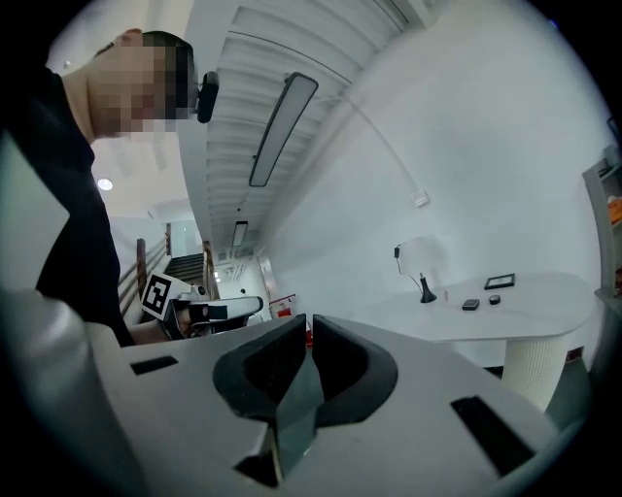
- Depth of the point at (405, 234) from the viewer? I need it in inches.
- 36.6in
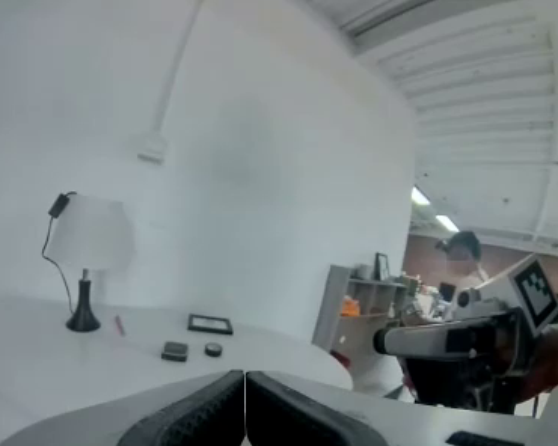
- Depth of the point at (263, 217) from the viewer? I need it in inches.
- 38.8in
